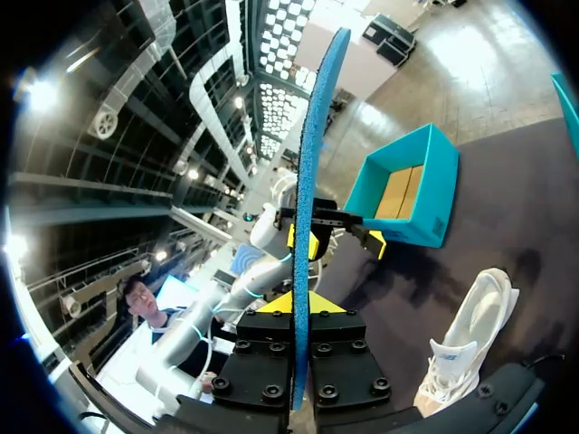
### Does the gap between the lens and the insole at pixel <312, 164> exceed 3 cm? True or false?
True

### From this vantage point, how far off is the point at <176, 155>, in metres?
Close to 5.31 m.

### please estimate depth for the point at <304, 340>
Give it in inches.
Its depth is about 3 in.

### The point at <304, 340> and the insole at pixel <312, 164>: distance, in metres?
I get 0.07 m.

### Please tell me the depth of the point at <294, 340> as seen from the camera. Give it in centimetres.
That's 8 cm.

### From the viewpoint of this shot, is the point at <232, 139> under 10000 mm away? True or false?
True

